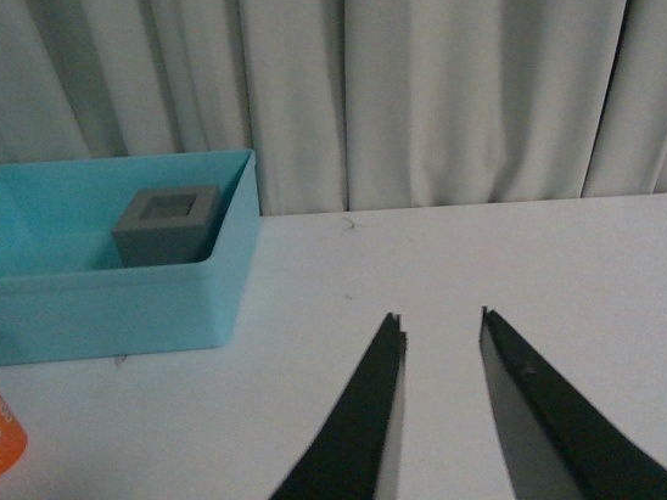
Operator question: how far should I jog the arm left/right and up/down to center on the orange cylinder? I need it in cm. Count left and up as positive. [27.8, -24.5]
By how much should the gripper move forward to bring its tips level with the orange cylinder? I need it in cm. 14.6
How far does the square-recess cube sit to either side of the jaws? I need it in cm. Use signs: + is left. 22.1
Moving forward 70 cm along where it's aimed, does the hand stay short of the square-recess cube? No
